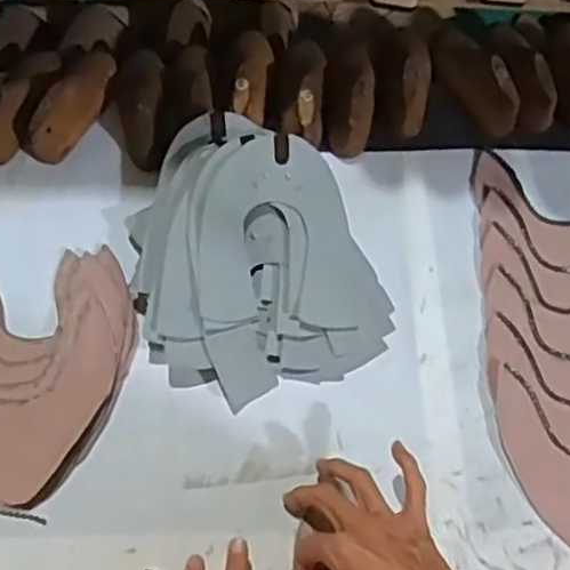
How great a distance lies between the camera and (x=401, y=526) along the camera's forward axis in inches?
21.91

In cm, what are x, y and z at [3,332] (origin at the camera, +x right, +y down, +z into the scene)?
(-25.0, 4.3, 67.0)

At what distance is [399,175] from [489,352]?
0.19m

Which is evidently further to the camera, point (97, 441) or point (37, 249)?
point (37, 249)

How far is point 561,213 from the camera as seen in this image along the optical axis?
0.76 m

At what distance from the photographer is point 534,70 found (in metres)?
0.76

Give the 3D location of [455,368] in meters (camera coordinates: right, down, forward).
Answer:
(0.152, 0.074, 0.692)

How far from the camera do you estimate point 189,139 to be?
2.282 feet

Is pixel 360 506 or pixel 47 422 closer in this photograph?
pixel 360 506

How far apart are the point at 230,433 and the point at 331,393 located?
97 millimetres

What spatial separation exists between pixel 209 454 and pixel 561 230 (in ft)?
1.30

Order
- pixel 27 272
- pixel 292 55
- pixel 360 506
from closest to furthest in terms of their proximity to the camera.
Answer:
1. pixel 360 506
2. pixel 27 272
3. pixel 292 55

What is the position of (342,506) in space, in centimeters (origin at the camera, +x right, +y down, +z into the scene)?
(4.2, 16.4, 57.3)

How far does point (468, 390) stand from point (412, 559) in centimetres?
19.5

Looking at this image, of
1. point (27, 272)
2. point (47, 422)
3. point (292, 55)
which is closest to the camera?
point (47, 422)

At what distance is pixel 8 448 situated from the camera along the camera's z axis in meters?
0.62

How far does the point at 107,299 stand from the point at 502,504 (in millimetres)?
381

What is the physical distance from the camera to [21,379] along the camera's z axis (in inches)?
25.54

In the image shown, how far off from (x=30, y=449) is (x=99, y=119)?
0.33 metres

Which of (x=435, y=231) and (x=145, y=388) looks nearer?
(x=145, y=388)

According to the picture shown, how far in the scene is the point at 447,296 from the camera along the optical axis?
2.353ft

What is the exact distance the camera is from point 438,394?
2.233ft

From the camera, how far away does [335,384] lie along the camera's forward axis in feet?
2.24
